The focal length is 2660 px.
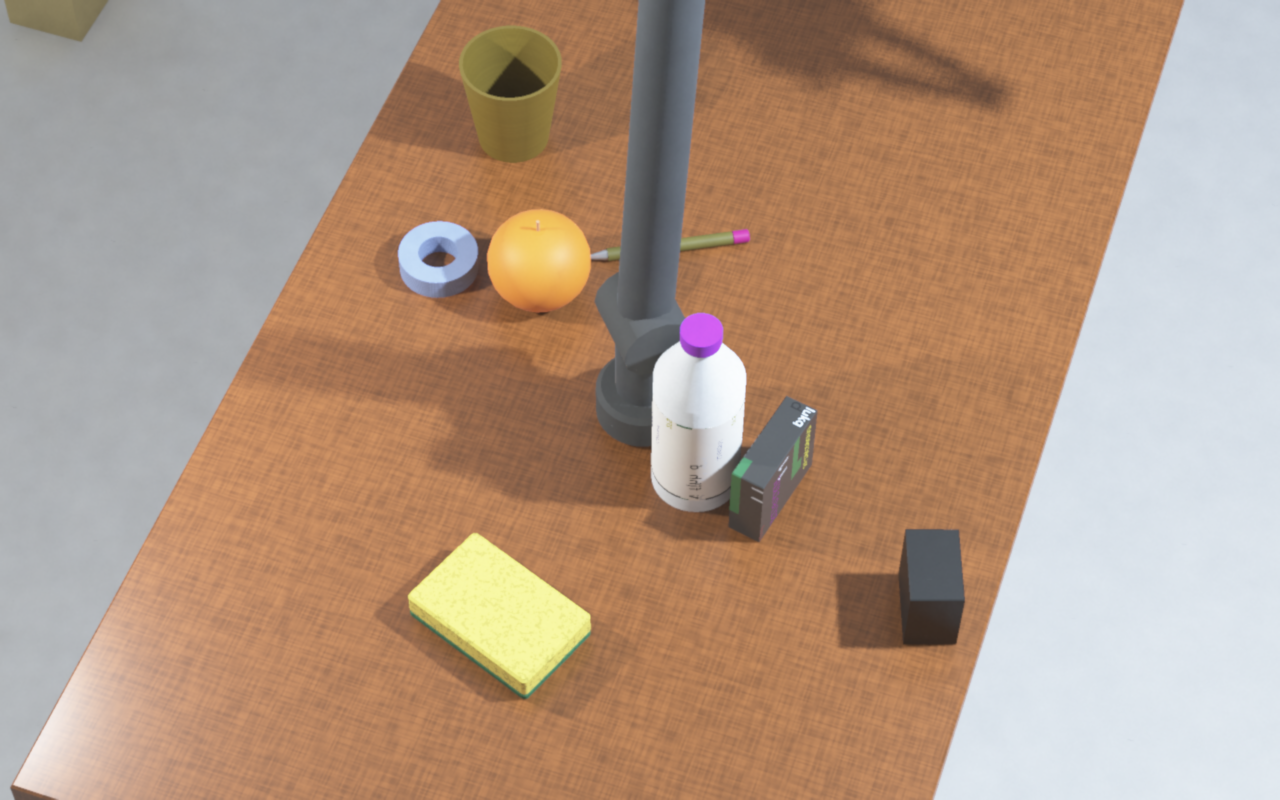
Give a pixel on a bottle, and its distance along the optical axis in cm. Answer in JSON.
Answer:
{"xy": [697, 417], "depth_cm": 190.4}

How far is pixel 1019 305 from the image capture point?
6.958 feet

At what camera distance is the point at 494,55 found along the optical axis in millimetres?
2190

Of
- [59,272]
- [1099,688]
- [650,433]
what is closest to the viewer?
[650,433]

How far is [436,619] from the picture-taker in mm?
1916

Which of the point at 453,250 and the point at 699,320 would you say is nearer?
the point at 699,320

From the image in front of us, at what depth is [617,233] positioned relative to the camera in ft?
7.09

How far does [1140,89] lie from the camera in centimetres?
226.1

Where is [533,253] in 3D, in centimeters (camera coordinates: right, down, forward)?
(-8.2, -11.3, 205.7)

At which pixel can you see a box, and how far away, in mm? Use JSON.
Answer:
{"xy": [931, 586], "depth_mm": 1891}

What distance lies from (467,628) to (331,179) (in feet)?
5.20

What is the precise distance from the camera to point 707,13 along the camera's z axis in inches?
90.94

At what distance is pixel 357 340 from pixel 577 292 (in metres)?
0.18

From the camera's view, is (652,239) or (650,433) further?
(650,433)

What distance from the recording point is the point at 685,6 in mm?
1683

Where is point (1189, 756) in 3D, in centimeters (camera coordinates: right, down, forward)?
(60.3, 39.1, 291.8)

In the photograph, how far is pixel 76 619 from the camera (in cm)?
301.2

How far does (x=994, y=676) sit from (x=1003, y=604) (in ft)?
0.32

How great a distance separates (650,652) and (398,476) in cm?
24.5
